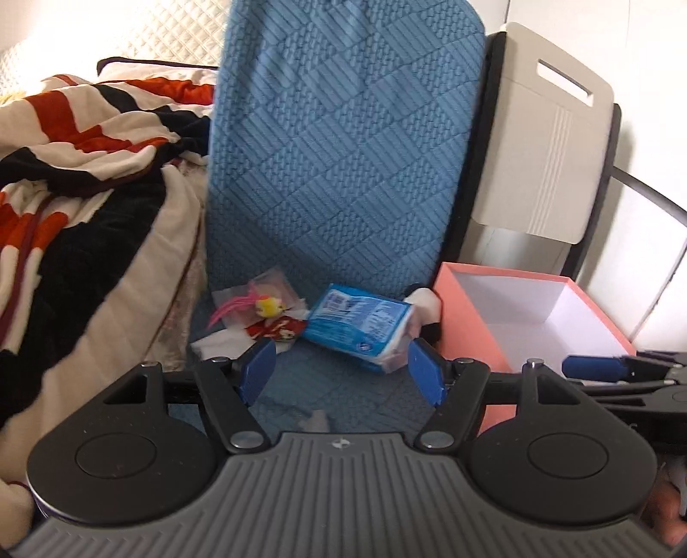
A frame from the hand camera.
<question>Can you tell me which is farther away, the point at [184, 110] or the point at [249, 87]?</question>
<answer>The point at [184, 110]</answer>
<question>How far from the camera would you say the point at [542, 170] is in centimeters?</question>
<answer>44.1 cm</answer>
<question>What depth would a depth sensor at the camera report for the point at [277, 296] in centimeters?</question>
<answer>45.9 cm</answer>
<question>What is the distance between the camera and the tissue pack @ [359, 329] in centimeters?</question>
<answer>39.9 cm</answer>
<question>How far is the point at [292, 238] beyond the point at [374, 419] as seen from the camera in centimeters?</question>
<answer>11.8 cm</answer>
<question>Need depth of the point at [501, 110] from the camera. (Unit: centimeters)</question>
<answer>39.1 cm</answer>
